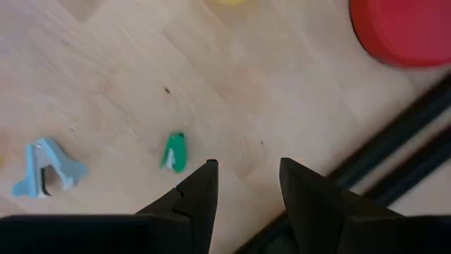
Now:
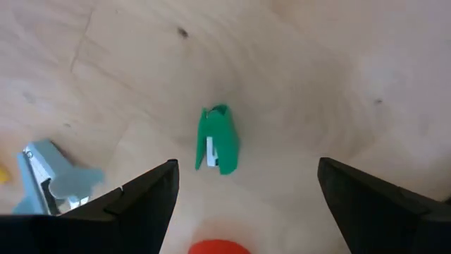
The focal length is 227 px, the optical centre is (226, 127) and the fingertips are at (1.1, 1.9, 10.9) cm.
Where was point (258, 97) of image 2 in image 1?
[201, 132]
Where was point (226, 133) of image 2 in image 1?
[182, 149]
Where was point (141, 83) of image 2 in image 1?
[135, 112]
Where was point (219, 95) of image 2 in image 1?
[180, 127]
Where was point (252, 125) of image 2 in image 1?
[196, 146]
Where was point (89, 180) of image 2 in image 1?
[78, 170]
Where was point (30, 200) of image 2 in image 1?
[29, 179]
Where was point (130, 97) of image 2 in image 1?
[124, 119]
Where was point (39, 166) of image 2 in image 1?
[44, 155]
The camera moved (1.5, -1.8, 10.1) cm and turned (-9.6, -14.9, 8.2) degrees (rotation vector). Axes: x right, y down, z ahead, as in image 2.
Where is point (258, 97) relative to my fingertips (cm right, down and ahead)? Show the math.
Match in image 1: (201, 132)
Lens distortion: small
With the camera's turn undone = (201, 132) rotated by (9.6, 14.9, -8.2) degrees = (259, 93)
Shift in y = 93 - 97 = -4 px, too small to triangulate
Depth ~ 12.6 cm
Right of the camera = (x - centre x) * depth / focal length = (258 - 226) * 12.6 / 227 = 1.8 cm
Down from the camera = (y - centre y) * depth / focal length = (97 - 127) * 12.6 / 227 = -1.7 cm
From the fingertips = (right, down, depth) - fingertips = (1.8, -1.7, 12.6) - (1.1, 1.9, 10.9) = (0.7, -3.6, 1.7) cm
Would closing now pinch that exact spot? no
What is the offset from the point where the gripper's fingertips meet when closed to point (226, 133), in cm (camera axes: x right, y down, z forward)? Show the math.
Match in image 1: (182, 149)
Lens distortion: small
With the camera's turn undone = (182, 149) rotated by (9.6, 14.9, -8.2) degrees = (242, 112)
Shift in y = 112 - 133 = -21 px
Pixels from centre = 112 - 127 = -15 px
Depth = (focal length * move down - pixels from centre * move ahead) / shift = (227 * (-1.8) - (-15) * 10.1) / (-21) = (-408.6 - (-151.5)) / (-21) = -257.1 / (-21) = 12.2 cm
Right of the camera = (x - centre x) * depth / focal length = (226 - 226) * 12.2 / 227 = 0.0 cm
Down from the camera = (y - centre y) * depth / focal length = (133 - 127) * 12.2 / 227 = 0.3 cm
From the fingertips = (right, down, depth) - fingertips = (0.0, 0.3, 12.2) - (1.1, 1.9, 10.9) = (-1.1, -1.6, 1.3) cm
Would closing now pinch that exact spot? no
